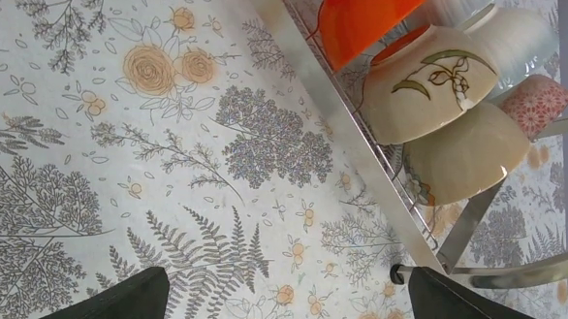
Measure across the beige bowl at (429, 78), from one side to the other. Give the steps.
True size ≈ 8.0 cm
Edges: (395, 42), (448, 123)
Size in pixels = sqrt((448 - 395)^2 + (123 - 42)^2) = 97 px
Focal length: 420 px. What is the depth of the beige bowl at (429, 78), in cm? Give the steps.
Distance = focal length * true size / size in pixels = 420 * 8.0 / 97 = 34.6 cm
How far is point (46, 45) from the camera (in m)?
0.281
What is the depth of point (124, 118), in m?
0.308
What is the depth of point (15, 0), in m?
0.272
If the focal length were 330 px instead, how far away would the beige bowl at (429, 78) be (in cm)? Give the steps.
Distance = focal length * true size / size in pixels = 330 * 8.0 / 97 = 27.2 cm
